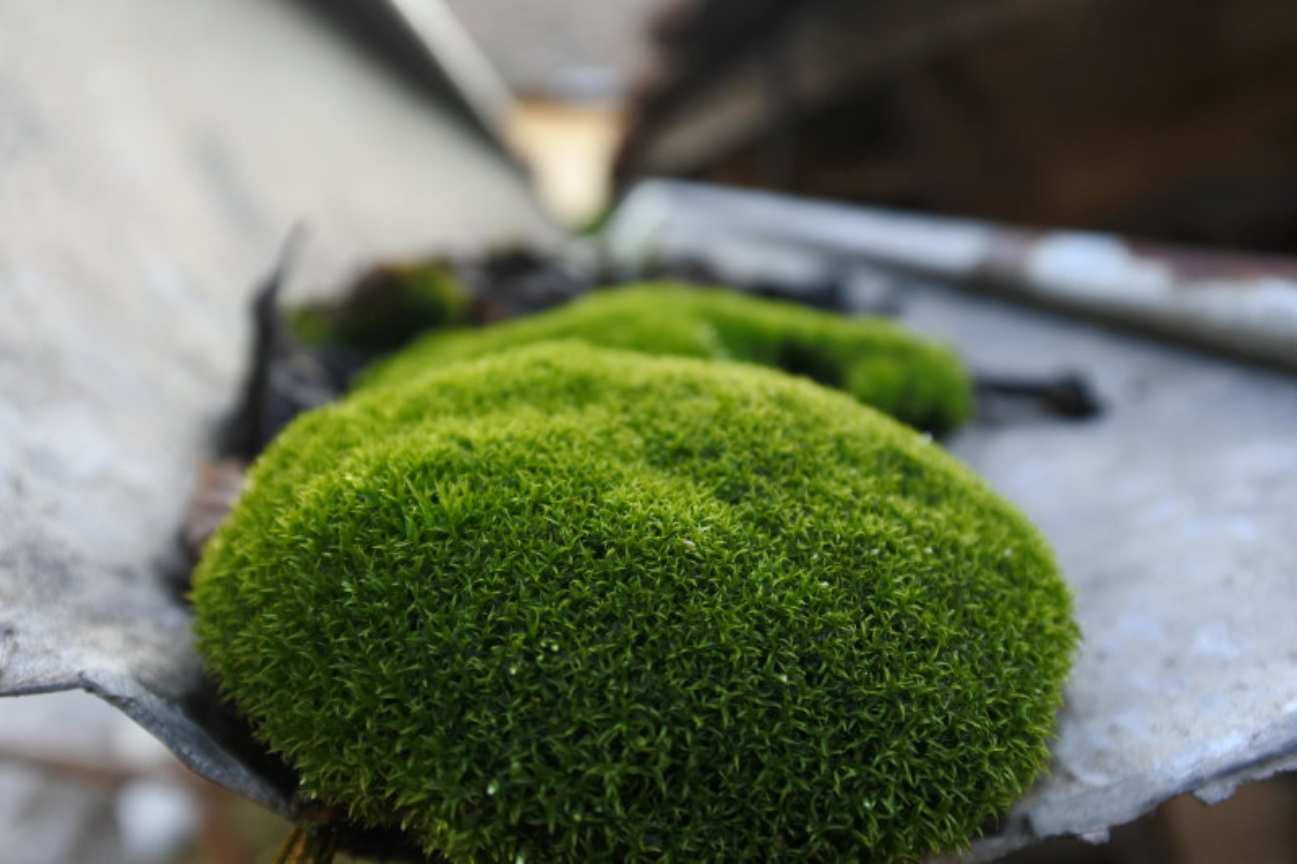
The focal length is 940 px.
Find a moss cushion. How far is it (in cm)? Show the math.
Position in the image: (634, 615)
Endpoints: (200, 569), (1069, 654)
Apparent size = sqrt((1069 - 200)**2 + (654 - 569)**2) = 873 px
True size ~ 7.3 cm
Distance from the camera = focal length * true size / apparent size = 940 * 7.3 / 873 = 7.9 cm
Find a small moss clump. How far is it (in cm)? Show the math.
Position in the image: (735, 337)
Endpoints: (380, 367), (963, 372)
Apparent size = sqrt((963 - 380)**2 + (372 - 367)**2) = 583 px
True size ~ 8.2 cm
Distance from the camera = focal length * true size / apparent size = 940 * 8.2 / 583 = 13.2 cm
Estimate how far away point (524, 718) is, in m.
0.073
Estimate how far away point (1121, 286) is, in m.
0.153
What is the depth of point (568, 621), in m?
0.076
